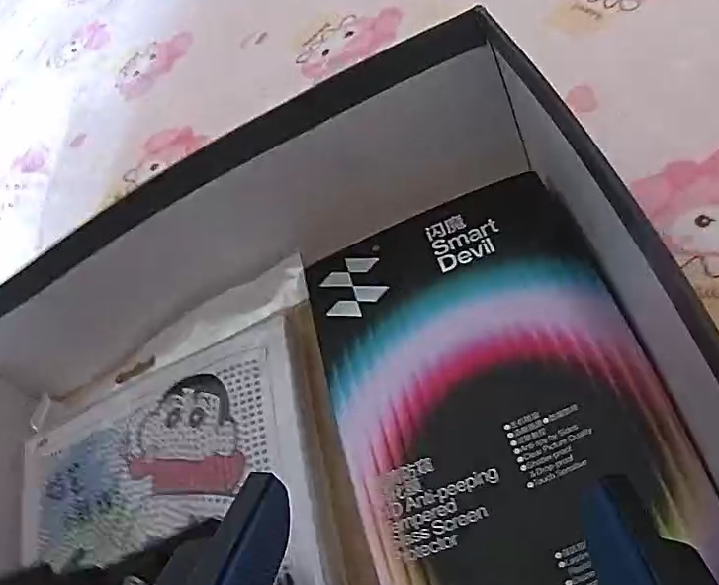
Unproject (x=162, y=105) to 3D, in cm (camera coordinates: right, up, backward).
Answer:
(-15.5, 14.5, -44.3)

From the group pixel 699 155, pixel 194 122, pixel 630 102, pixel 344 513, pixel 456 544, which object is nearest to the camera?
pixel 456 544

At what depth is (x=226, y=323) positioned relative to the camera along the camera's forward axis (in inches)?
10.05

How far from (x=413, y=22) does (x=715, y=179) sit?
0.771 feet

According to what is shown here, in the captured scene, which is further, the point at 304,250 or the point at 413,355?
the point at 304,250

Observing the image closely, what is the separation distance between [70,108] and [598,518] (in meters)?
0.555

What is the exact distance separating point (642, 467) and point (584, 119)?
0.559 feet

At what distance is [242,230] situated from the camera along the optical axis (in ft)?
0.803

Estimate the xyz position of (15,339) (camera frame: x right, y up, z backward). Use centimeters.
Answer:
(-16.6, -2.0, -25.9)

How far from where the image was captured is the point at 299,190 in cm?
23.5

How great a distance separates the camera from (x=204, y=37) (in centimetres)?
48.0

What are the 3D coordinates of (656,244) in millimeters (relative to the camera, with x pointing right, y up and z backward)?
(63, 11, -120)

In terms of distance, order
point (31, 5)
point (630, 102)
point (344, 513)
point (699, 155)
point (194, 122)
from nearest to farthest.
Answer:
point (344, 513) → point (699, 155) → point (630, 102) → point (194, 122) → point (31, 5)

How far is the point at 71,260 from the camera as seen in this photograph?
23.7 cm

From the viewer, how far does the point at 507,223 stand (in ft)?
0.714

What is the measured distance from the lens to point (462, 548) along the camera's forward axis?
0.162 metres

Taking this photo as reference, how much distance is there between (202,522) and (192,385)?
5.9 centimetres

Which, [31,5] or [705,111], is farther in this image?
[31,5]

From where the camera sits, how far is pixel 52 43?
62.6cm

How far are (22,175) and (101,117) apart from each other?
0.304 feet

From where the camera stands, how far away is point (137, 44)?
51.9cm

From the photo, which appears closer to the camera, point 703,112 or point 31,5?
point 703,112

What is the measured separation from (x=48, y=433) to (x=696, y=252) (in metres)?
0.300
